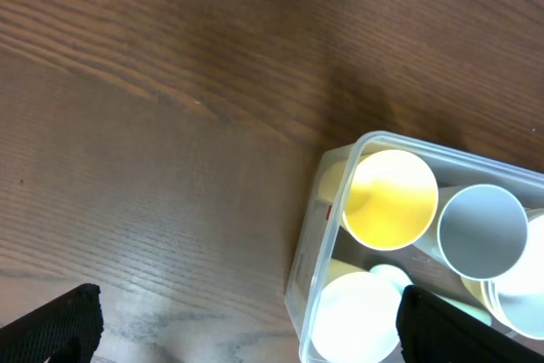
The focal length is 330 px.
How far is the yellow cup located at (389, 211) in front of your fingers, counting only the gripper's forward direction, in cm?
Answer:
18 centimetres.
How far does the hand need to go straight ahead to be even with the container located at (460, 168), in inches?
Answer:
7 inches.
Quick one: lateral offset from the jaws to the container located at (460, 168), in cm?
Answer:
17 centimetres right.
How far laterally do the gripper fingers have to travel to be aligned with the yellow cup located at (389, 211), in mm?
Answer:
125 millimetres right.
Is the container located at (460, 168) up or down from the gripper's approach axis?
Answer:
Down.
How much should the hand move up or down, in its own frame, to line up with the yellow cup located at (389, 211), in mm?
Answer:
75 millimetres down.
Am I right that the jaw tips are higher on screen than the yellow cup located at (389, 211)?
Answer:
No.
